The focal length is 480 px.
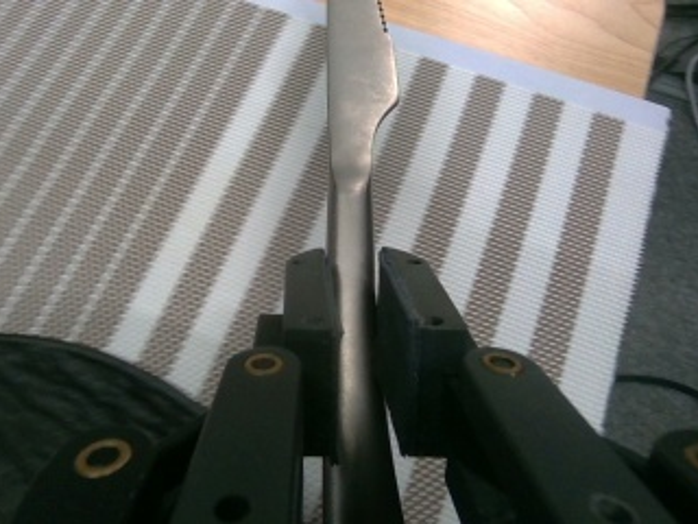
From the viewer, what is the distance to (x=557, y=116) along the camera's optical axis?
18.2 centimetres

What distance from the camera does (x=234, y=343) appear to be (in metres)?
0.148

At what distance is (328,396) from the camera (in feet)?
0.245

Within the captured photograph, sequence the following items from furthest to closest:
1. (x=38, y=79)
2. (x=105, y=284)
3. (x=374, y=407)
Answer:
(x=38, y=79) → (x=105, y=284) → (x=374, y=407)

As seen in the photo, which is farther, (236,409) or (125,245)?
(125,245)

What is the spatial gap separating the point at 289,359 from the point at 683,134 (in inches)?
50.60

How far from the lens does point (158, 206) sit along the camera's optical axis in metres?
0.161

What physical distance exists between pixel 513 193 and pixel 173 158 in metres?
0.122

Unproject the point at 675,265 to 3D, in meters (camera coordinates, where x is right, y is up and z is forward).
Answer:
(0.634, -0.006, 0.978)

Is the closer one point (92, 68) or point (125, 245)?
point (125, 245)

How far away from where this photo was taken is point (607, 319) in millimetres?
158

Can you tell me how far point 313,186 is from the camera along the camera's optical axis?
166mm

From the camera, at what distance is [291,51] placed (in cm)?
18.5

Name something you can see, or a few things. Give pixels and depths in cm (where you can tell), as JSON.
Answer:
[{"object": "striped placemat", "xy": [68, 164], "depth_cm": 16.4}, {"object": "steel table knife", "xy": [350, 164]}]

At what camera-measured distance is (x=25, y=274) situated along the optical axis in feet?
0.494

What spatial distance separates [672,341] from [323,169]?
3.230 feet

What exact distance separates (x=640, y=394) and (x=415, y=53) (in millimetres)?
916

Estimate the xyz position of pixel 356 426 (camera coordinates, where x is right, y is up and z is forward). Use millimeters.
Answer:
(1, -29, 84)
